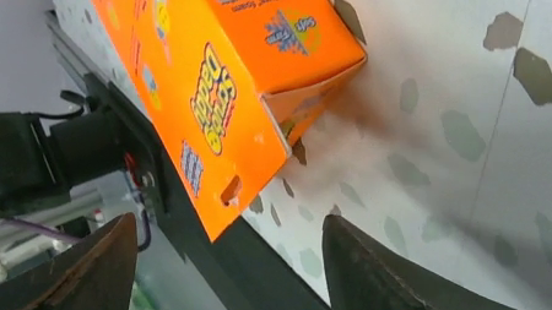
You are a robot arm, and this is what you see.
1. After going 2 centimetres forward, am I still short of the orange pack? Return JSON.
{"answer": true}
2. Where is the orange pack left-right relative to the gripper fingers, and how far? Use cm. Return JSON. Use signs: + is right.
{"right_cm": 0.2}
